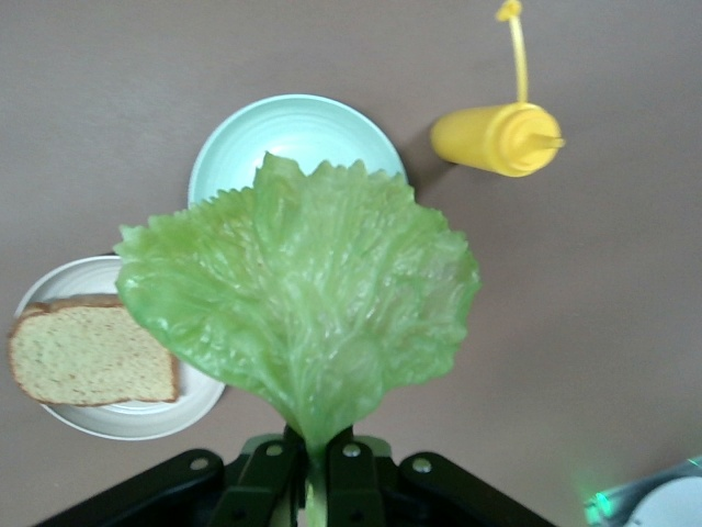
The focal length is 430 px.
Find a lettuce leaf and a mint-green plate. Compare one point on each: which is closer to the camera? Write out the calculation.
Lettuce leaf: pixel (302, 296), depth ≈ 12.6 cm
Mint-green plate: pixel (296, 126), depth ≈ 38.4 cm
Compare the depths: 12.6 < 38.4
Closer to the camera: lettuce leaf
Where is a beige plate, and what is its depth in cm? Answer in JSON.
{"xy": [131, 417], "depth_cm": 43.8}
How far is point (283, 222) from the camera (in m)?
0.127
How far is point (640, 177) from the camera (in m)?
0.444
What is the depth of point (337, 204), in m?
0.130
